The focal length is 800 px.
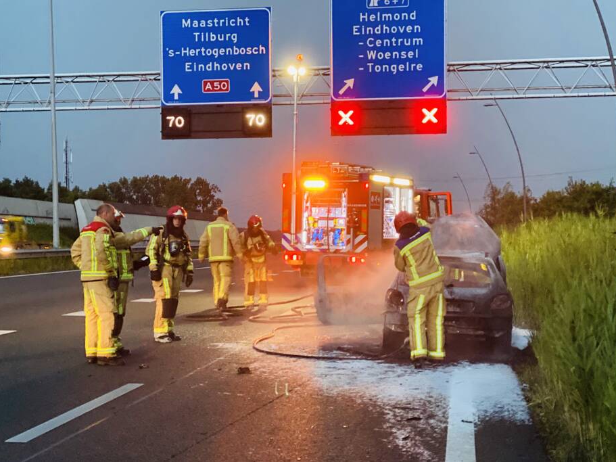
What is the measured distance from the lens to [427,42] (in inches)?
808

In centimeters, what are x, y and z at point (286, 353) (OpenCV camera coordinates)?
(-26, 144, 947)

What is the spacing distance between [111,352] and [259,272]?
7.17m

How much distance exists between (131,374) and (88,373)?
0.49m

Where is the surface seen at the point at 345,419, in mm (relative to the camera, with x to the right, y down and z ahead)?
(292, 1475, 6308)

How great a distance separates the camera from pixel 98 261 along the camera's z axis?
900 cm

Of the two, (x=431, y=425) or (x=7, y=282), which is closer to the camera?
(x=431, y=425)

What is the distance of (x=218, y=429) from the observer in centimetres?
599

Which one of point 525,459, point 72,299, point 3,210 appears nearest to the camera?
point 525,459

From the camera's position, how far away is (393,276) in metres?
15.5

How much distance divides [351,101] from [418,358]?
13325 mm

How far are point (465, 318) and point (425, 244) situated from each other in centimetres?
102

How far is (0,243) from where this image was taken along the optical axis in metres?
33.1

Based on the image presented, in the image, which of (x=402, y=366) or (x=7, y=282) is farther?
(x=7, y=282)

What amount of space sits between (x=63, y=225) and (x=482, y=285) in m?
48.8

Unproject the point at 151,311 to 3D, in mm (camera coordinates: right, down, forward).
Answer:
(-2886, 1480, 14756)

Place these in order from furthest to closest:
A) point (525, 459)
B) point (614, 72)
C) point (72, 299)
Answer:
point (614, 72)
point (72, 299)
point (525, 459)

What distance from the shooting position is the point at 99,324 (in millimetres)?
8995

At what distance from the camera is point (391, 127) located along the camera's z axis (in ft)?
68.9

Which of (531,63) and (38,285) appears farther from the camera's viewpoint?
(531,63)

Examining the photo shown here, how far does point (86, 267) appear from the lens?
9.00 meters

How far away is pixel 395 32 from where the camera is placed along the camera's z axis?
67.3 feet

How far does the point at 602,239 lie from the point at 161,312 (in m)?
5.96
